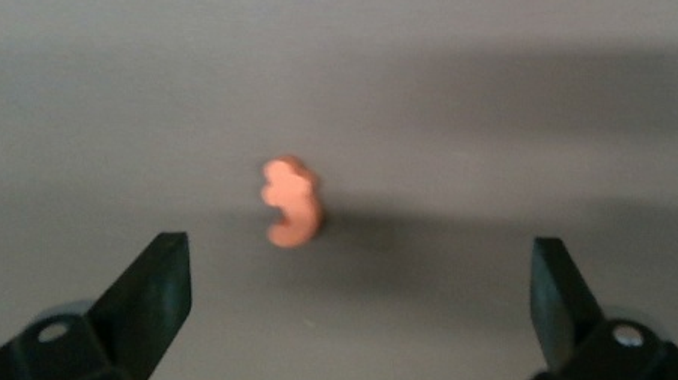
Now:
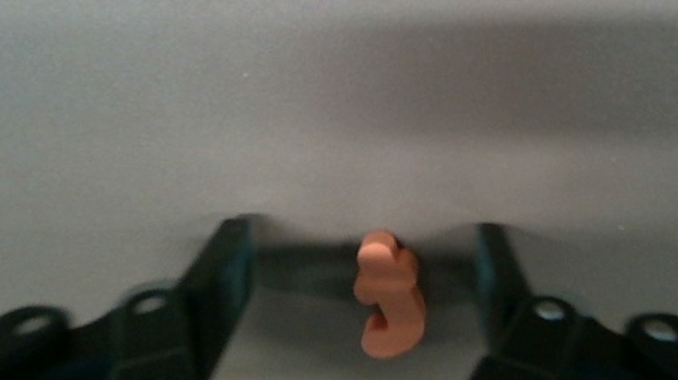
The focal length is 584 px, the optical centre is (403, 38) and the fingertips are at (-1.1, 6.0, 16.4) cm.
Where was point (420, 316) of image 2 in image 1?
[314, 214]
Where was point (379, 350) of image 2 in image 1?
[282, 240]
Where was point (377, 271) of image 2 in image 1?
[279, 181]
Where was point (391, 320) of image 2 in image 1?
[291, 218]
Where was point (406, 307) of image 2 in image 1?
[302, 208]
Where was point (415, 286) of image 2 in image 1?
[311, 193]
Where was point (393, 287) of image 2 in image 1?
[291, 193]
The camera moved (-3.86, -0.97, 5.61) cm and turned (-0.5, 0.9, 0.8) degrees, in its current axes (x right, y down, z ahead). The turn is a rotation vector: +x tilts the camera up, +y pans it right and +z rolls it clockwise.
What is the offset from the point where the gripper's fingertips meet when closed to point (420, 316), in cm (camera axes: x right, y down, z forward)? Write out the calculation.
Same point in image 1: (314, 214)
Lens distortion: small
Corrected for the turn = (314, 214) rotated by (0.5, -0.9, -0.8) degrees = (307, 210)
Parallax in x = 307 - 420 = -113 px
Pixels from centre = 307 - 403 = -96 px
Depth = (focal length · move right - pixels from centre · move ahead) / parallax = (584 · (-3.86) - (-96) · 5.61) / (-113) = (-2254.24 - (-538.56)) / (-113) = -1715.68 / (-113) = 15.2 cm
Right of the camera = (x - centre x) · depth / focal length = (420 - 403) · 15.2 / 584 = 0.4 cm
Down from the camera = (y - centre y) · depth / focal length = (316 - 38) · 15.2 / 584 = 7.2 cm
Offset = (right, down, depth) - fingertips = (0.4, 7.2, 15.2) - (-1.1, 6.0, 16.4) = (1.5, 1.2, -1.2) cm
Is that point where the fingertips would close? maybe
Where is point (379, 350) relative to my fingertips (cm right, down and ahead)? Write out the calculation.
Same point in image 1: (282, 240)
Lens distortion: small
Corrected for the turn = (282, 240) rotated by (0.5, -0.9, -0.8) degrees = (276, 237)
Parallax in y = 237 - 350 = -113 px
Pixels from centre = 237 - 38 = 199 px
Depth = (focal length · move down - pixels from centre · move ahead) / parallax = (584 · (-0.97) - 199 · 5.61) / (-113) = (-566.48 - 1116.39) / (-113) = -1682.87 / (-113) = 14.9 cm
Right of the camera = (x - centre x) · depth / focal length = (379 - 403) · 14.9 / 584 = -0.6 cm
Down from the camera = (y - centre y) · depth / focal length = (350 - 38) · 14.9 / 584 = 8.0 cm
Offset = (right, down, depth) - fingertips = (-0.6, 8.0, 14.9) - (-1.1, 6.0, 16.4) = (0.5, 2.0, -1.5) cm
Is that point where the fingertips would close? no
